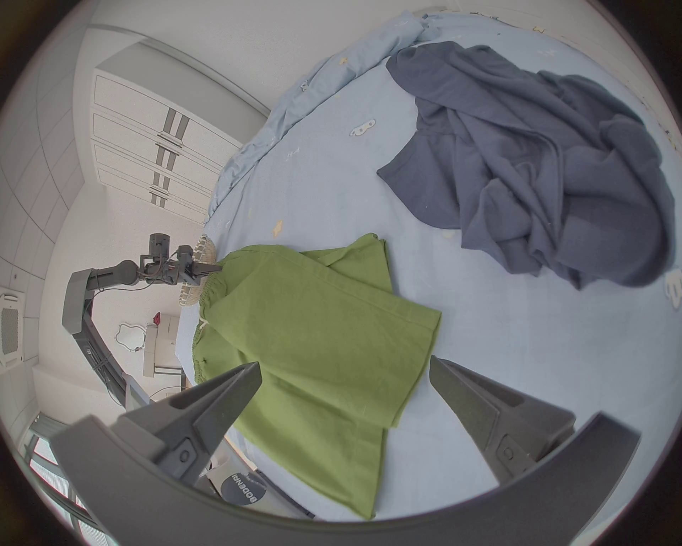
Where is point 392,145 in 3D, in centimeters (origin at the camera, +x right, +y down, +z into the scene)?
(7.1, -17.2, 21.1)

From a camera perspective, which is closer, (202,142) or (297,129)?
(297,129)

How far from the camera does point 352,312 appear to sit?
16.7 cm

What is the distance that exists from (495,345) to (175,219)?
2.957 meters

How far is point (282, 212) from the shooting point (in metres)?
0.340

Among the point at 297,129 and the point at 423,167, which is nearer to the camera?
the point at 423,167

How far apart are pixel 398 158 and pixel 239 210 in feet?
1.875

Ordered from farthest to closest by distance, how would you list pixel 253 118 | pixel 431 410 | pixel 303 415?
pixel 253 118
pixel 303 415
pixel 431 410

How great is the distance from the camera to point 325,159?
303mm

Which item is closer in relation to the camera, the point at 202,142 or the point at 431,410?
the point at 431,410

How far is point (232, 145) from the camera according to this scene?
3.615 ft

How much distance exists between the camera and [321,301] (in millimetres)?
192

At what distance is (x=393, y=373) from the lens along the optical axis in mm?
118

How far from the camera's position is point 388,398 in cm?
10.8

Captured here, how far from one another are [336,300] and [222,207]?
1.030 m

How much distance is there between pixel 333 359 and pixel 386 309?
6.5cm

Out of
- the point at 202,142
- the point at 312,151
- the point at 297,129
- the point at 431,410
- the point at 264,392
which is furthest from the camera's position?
the point at 202,142

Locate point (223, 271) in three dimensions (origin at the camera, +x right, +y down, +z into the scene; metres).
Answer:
(-0.274, -0.006, 0.390)

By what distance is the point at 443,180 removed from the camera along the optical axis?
0.453 ft

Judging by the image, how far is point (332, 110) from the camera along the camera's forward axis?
375mm

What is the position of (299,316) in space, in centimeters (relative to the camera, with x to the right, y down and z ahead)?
(-4.5, 4.8, 19.9)

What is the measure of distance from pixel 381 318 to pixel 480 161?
0.503 ft

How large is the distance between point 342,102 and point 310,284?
0.461 m
